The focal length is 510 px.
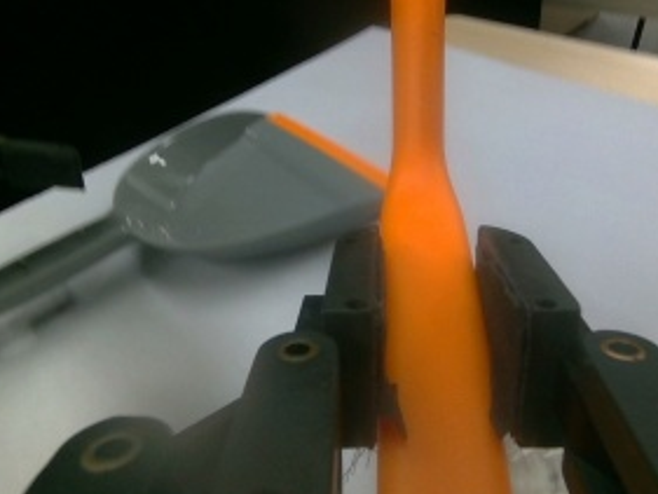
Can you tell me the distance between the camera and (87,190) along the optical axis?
0.430 meters

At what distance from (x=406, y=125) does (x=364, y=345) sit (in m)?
0.054

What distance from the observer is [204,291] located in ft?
0.979

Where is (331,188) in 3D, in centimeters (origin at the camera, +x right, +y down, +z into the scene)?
(0.2, -3.8, 33.0)

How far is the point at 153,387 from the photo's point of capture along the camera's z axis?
257 millimetres

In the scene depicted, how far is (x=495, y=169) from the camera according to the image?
1.008 ft

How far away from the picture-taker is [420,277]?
9.4cm

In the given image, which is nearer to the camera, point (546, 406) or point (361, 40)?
point (546, 406)

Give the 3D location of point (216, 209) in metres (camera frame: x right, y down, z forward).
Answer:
(-0.074, -0.025, 0.352)

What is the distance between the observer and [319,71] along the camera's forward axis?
48.7 cm

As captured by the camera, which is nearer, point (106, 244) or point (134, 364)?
point (134, 364)

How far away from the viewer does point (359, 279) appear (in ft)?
0.284

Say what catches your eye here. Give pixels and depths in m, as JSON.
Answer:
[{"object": "orange handle", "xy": [420, 99], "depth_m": 0.110}]

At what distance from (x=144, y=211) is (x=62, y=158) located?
0.060 m

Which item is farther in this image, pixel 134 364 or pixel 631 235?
pixel 134 364

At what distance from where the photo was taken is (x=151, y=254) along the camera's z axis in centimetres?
33.9

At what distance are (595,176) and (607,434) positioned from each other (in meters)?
0.258

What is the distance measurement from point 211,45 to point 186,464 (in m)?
0.717
